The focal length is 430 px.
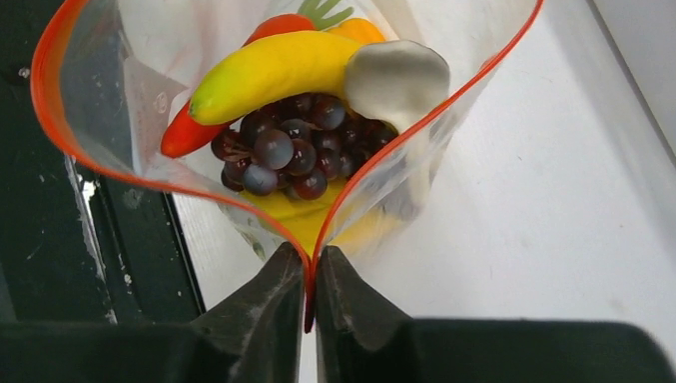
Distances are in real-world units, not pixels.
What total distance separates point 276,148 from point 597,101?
1.153ft

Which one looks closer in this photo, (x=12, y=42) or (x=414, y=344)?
(x=414, y=344)

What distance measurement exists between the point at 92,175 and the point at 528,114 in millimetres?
386

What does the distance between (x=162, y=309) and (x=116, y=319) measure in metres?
0.036

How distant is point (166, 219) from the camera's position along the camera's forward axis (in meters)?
0.348

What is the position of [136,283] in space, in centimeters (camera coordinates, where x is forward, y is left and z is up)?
(33.9, 16.3, -7.4)

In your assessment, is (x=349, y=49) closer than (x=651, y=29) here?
Yes

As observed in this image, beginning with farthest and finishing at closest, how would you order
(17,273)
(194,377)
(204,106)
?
(17,273)
(204,106)
(194,377)

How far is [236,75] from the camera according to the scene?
192 mm

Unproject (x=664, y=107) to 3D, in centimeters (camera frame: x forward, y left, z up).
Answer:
(40.1, -29.4, 7.6)

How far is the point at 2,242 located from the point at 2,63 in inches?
5.73

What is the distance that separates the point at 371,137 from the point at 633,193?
1.026 ft

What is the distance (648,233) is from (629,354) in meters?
0.467

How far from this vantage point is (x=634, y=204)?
1.363 ft

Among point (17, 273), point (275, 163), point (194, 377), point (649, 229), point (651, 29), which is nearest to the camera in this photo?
point (194, 377)

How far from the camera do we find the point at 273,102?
0.732ft

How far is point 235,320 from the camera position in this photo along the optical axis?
76 millimetres

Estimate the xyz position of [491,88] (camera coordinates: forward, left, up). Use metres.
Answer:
(0.403, -0.141, 0.095)

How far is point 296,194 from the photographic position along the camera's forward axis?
234mm

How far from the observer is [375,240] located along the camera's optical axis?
1.225 feet

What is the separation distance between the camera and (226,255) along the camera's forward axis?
35.3 cm

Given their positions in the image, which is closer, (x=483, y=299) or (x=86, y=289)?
(x=86, y=289)

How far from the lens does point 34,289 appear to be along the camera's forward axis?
32.5cm
